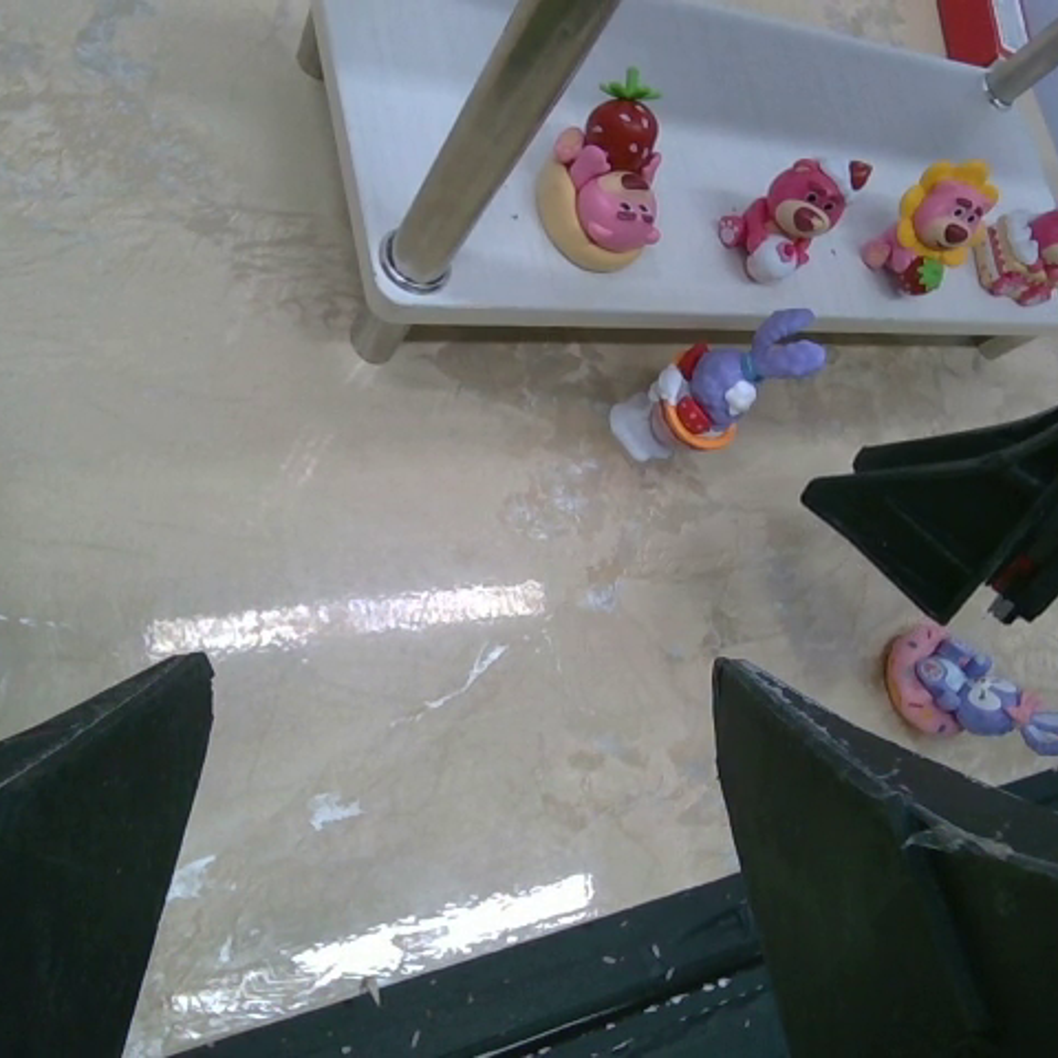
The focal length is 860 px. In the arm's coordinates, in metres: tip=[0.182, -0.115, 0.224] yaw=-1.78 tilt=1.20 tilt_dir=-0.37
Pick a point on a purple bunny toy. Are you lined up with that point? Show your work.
Purple bunny toy: pixel (695, 402)
Spot straight below the gripper: (267, 761)
Gap right in the image ≈ 0.176 m
Gap up in the image ≈ 0.168 m
Image right, in the arm's axes = (cos(yaw), sin(yaw)) = (cos(-1.78), sin(-1.78)) = (-0.208, -0.978)
Image up, in the arm's axes = (-sin(yaw), cos(yaw)) = (0.978, -0.208)
Move = gap right · image right + gap up · image up = 0.176 · (-0.208, -0.978) + 0.168 · (0.978, -0.208) = (0.128, -0.207) m
Target = tip + move = (0.182, -0.115) + (0.128, -0.207) = (0.310, -0.322) m
Length of the move = √(0.128² + (-0.207)²) = 0.243 m
Lined up (within 0.02 m)? 0.243 ≥ 0.02, so no
